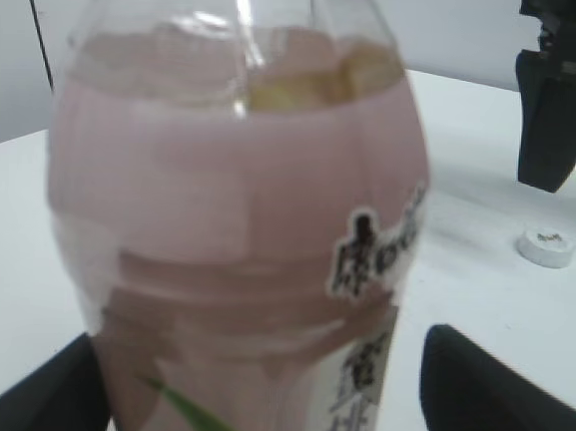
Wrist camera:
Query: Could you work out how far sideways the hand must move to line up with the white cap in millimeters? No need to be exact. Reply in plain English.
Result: I need to move sideways to line up with the white cap, and the move is 167 millimeters right.
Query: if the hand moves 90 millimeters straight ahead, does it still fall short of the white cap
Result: yes
